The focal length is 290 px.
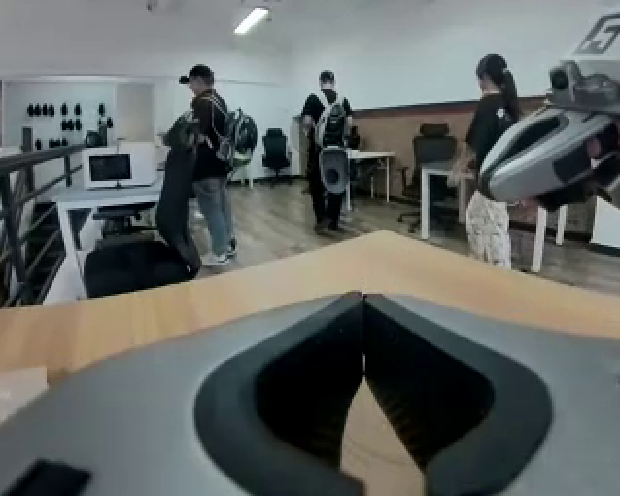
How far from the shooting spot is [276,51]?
5073 millimetres

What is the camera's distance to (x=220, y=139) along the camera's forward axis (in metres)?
2.14

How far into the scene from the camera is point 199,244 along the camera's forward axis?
114.85 inches

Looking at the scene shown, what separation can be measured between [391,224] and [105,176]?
109.18 inches

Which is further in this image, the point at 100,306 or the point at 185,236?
the point at 185,236

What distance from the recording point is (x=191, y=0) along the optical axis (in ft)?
12.04

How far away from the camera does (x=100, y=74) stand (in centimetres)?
411.0

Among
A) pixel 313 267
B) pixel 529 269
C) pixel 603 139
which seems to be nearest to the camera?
pixel 603 139

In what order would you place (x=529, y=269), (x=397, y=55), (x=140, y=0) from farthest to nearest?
(x=140, y=0) > (x=397, y=55) > (x=529, y=269)

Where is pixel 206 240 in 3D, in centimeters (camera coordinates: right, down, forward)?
(-103.7, -4.9, 301.1)

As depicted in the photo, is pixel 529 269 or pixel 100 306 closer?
pixel 100 306

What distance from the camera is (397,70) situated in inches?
125.67

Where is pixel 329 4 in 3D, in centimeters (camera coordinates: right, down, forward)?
(19.4, -374.6, 354.2)

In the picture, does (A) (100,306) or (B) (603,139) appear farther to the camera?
(A) (100,306)

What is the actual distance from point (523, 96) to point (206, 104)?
9.538ft

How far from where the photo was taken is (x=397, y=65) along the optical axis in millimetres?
3144

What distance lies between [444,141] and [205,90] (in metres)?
2.52

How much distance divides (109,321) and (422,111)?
3638 mm

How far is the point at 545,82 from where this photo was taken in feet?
6.14

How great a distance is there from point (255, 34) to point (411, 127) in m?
3.85

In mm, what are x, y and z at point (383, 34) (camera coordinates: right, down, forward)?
(943, -2811, 3113)

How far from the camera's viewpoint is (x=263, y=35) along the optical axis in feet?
15.83

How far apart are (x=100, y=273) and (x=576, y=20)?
380.6cm
